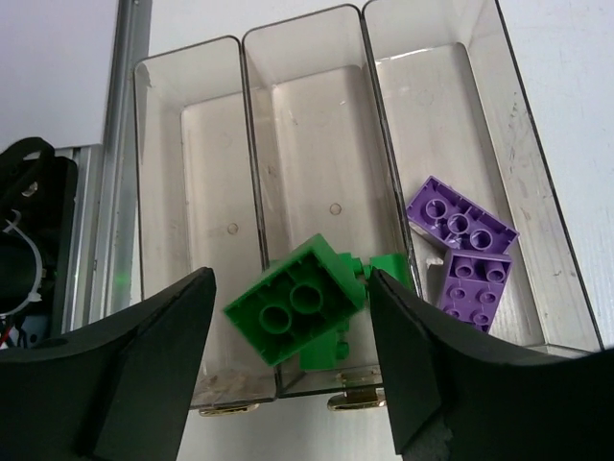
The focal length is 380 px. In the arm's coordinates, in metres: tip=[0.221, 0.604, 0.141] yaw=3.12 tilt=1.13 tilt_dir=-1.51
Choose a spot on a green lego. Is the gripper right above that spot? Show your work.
Green lego: at (308, 295)
Going straight down, the gripper lands at: (298, 282)
Error right in the picture ~ 0.004 m
Error up in the picture ~ -0.005 m
Picture right, in the arm's axes = (cos(yaw), sin(yaw)) = (cos(3.12), sin(3.12)) = (-1.000, 0.022)
Picture up, in the arm's axes = (-sin(yaw), cos(yaw)) = (-0.022, -1.000)
Move = error right * picture right + error up * picture up = 0.004 * (-1.000, 0.022) + (-0.005) * (-0.022, -1.000) = (-0.004, 0.005) m
Target = tip + move = (0.221, 0.604) + (-0.004, 0.005) = (0.217, 0.609) m
Length of the move = sqrt((-0.004)**2 + 0.005**2) = 0.006 m
Lined up (within 0.02 m)? 0.006 < 0.02, so yes
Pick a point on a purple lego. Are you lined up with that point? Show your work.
Purple lego: at (439, 211)
Going straight down, the gripper lands at: (298, 282)
Error right in the picture ~ 0.077 m
Error up in the picture ~ 0.056 m
Picture right, in the arm's axes = (cos(yaw), sin(yaw)) = (cos(3.12), sin(3.12)) = (-1.000, 0.022)
Picture up, in the arm's axes = (-sin(yaw), cos(yaw)) = (-0.022, -1.000)
Move = error right * picture right + error up * picture up = 0.077 * (-1.000, 0.022) + 0.056 * (-0.022, -1.000) = (-0.078, -0.054) m
Target = tip + move = (0.221, 0.604) + (-0.078, -0.054) = (0.143, 0.550) m
Length of the move = sqrt((-0.078)**2 + (-0.054)**2) = 0.095 m
Lined up (within 0.02 m)? 0.095 >= 0.02, so no
